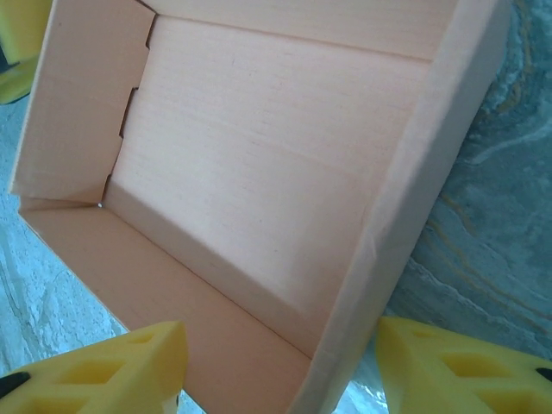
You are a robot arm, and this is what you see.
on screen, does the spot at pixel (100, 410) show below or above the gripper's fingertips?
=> below
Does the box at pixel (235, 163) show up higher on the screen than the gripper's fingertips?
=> yes
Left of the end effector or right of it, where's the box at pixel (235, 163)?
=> left
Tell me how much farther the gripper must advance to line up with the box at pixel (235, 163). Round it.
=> ~0.06 meters
